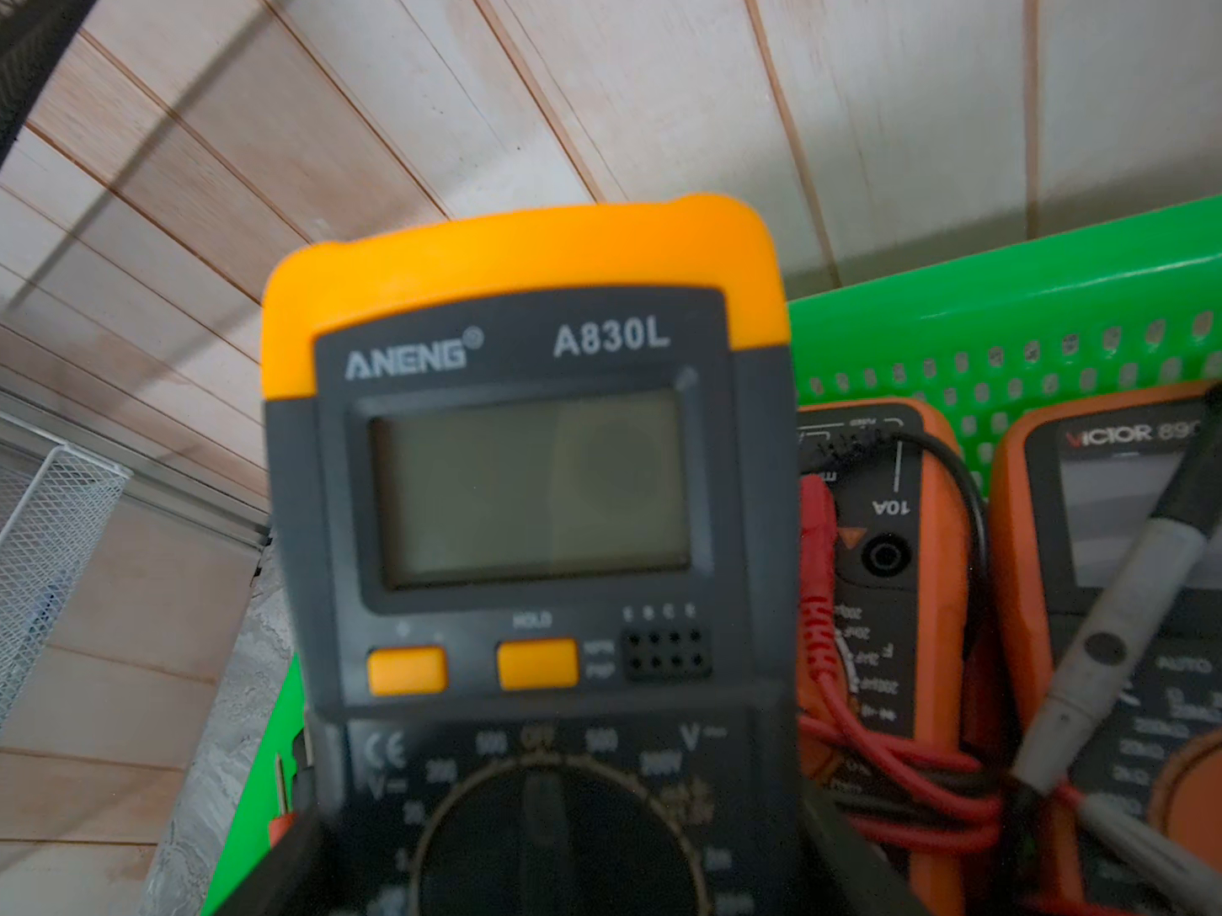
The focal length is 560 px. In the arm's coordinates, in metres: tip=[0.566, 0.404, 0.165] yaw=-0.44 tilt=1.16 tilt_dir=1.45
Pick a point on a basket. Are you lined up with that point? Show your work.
Basket: at (1111, 274)
Where the gripper would land if lowered straight down: (578, 806)
Gap right in the image ≈ 0.111 m
Gap up in the image ≈ 0.095 m
Image right, in the arm's axes = (cos(yaw), sin(yaw)) = (cos(-0.44), sin(-0.44)) = (0.905, -0.426)
Image up, in the arm's axes = (-sin(yaw), cos(yaw)) = (0.426, 0.905)
Move = gap right * image right + gap up * image up = 0.111 * (0.905, -0.426) + 0.095 * (0.426, 0.905) = (0.141, 0.039) m
Target = tip + move = (0.566, 0.404) + (0.141, 0.039) = (0.707, 0.443) m
Length of the move = sqrt(0.141^2 + 0.039^2) = 0.146 m
Lined up (within 0.02 m)? 0.146 >= 0.02, so no
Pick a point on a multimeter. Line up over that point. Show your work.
Multimeter: at (525, 475)
Where the gripper would land if lowered straight down: (578, 806)
Gap right in the image ≈ 0.027 m (as if seen from straight overhead; perspective puts the point's pixel left of the landing spot)
Gap up in the image ≈ 0.026 m
Image right, in the arm's axes = (cos(yaw), sin(yaw)) = (cos(-0.44), sin(-0.44)) = (0.905, -0.426)
Image up, in the arm's axes = (-sin(yaw), cos(yaw)) = (0.426, 0.905)
Move = gap right * image right + gap up * image up = 0.027 * (0.905, -0.426) + 0.026 * (0.426, 0.905) = (0.036, 0.012) m
Target = tip + move = (0.566, 0.404) + (0.036, 0.012) = (0.602, 0.416) m
Length of the move = sqrt(0.036^2 + 0.012^2) = 0.038 m
Lined up to begin with (within 0.02 m)? 0.038 >= 0.02, so no
